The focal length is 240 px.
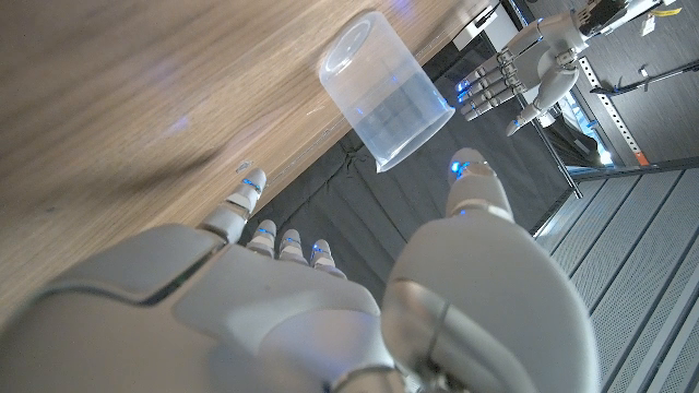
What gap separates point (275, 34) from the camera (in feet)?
0.398

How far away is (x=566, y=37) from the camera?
36.9 centimetres

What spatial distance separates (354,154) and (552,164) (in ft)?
3.007

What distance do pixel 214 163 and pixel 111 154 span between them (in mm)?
89

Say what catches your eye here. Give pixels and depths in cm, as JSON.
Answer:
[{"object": "cup", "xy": [383, 100], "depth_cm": 18.0}]

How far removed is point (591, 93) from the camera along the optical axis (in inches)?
64.92

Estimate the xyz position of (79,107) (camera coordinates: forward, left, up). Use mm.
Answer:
(78, 86, 28)

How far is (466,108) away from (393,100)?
42.6 cm

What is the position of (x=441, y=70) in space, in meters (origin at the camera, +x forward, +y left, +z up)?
(0.925, -0.371, 0.466)

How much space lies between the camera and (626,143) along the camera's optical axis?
167.0 centimetres

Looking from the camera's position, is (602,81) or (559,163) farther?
(602,81)

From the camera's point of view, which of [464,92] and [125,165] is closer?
[125,165]

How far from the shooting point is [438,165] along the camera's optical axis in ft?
3.194

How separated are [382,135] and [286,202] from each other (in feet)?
2.138

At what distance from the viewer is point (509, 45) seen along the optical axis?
0.420 meters

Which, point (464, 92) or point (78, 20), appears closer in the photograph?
point (78, 20)

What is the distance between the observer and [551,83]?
39.4 cm

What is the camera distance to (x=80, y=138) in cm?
8.7
